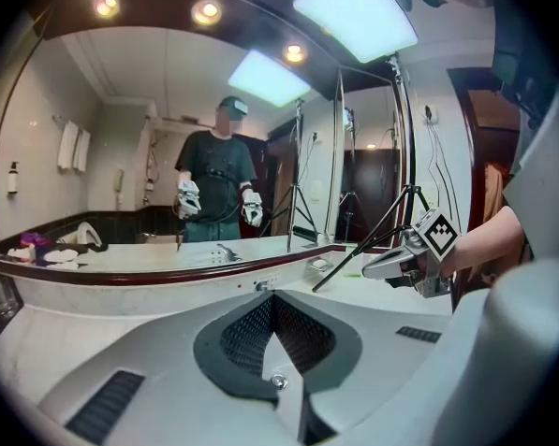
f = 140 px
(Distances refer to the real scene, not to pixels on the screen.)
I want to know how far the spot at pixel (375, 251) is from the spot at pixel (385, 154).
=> approx. 62.9 cm
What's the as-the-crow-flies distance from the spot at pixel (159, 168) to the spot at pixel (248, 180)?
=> approx. 160.3 cm
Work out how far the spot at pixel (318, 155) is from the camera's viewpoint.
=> approx. 104.4 cm
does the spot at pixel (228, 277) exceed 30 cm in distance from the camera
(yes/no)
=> yes
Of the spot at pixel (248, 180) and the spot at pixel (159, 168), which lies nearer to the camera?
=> the spot at pixel (248, 180)
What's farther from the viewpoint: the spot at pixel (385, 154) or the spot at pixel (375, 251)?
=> the spot at pixel (385, 154)
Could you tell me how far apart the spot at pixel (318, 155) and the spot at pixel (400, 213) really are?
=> approx. 71.8 cm
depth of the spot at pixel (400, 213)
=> approx. 65.1 cm
